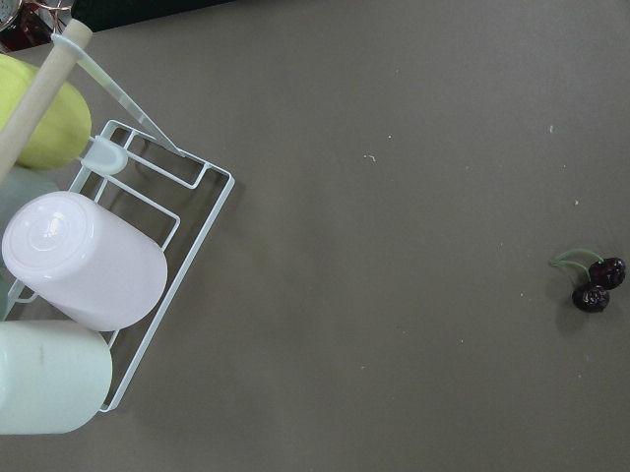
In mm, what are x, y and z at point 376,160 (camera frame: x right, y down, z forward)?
(56, -71, 419)

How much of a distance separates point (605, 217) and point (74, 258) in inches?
16.31

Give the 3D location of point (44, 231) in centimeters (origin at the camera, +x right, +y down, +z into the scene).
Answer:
(-15.0, -0.4, 25.3)

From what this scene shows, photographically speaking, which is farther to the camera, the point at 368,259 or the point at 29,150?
the point at 368,259

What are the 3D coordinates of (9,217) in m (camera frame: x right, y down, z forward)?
(-0.198, -0.014, 0.295)

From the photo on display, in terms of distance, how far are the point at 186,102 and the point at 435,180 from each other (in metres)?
0.246

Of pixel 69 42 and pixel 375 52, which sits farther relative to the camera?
pixel 375 52

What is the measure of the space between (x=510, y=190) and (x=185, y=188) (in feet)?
0.962

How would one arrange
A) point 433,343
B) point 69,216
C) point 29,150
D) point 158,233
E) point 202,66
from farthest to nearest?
point 202,66
point 158,233
point 433,343
point 29,150
point 69,216

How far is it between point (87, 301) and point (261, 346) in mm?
158

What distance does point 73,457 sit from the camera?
1.250 ft

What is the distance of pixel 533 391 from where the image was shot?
1.226 feet

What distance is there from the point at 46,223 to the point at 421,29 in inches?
14.58

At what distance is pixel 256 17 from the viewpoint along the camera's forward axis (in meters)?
0.454

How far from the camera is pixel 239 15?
1.493 feet

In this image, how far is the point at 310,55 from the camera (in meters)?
0.443

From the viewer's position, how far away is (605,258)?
1.286 feet

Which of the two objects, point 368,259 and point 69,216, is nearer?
point 69,216

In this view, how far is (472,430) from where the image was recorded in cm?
37.0

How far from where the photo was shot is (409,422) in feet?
1.226

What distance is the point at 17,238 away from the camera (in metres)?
0.252

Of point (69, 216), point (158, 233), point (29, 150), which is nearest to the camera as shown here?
point (69, 216)

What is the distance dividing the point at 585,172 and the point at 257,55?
0.322m
